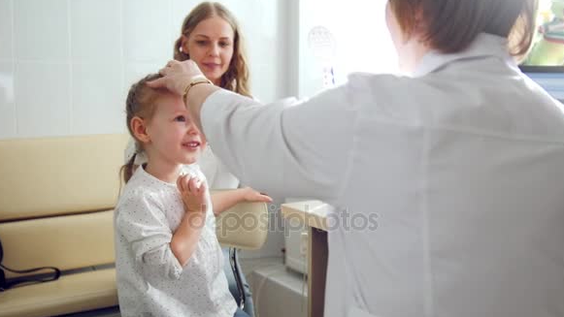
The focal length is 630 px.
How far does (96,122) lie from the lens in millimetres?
2565

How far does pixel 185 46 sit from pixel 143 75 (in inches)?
23.3

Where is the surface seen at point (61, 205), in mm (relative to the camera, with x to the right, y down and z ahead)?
(-818, 173, 2332)

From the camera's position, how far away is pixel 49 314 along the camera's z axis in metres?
2.00

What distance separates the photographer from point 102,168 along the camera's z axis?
2.42 meters

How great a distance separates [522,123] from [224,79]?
4.44ft

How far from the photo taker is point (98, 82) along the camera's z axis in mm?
2557

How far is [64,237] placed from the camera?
2.32m

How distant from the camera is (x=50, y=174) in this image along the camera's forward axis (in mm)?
2308

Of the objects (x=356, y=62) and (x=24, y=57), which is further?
(x=356, y=62)

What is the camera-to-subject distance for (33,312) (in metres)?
1.97

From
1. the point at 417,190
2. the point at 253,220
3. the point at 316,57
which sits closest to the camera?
the point at 417,190

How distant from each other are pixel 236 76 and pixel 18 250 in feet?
3.24

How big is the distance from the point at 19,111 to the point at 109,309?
864mm

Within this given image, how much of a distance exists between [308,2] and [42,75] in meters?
1.25

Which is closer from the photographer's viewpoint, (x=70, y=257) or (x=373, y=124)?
(x=373, y=124)

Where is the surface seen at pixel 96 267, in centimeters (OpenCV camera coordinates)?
(-73, 43, 249)

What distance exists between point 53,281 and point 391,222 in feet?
5.45

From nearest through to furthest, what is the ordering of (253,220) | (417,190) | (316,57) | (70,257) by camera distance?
1. (417,190)
2. (253,220)
3. (70,257)
4. (316,57)

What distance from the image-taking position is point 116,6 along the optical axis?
102 inches

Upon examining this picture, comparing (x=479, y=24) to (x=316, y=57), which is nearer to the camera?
(x=479, y=24)

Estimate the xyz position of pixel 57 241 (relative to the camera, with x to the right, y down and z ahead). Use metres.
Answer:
(-0.82, 0.31, 2.31)

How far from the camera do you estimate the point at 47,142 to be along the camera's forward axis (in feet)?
7.66
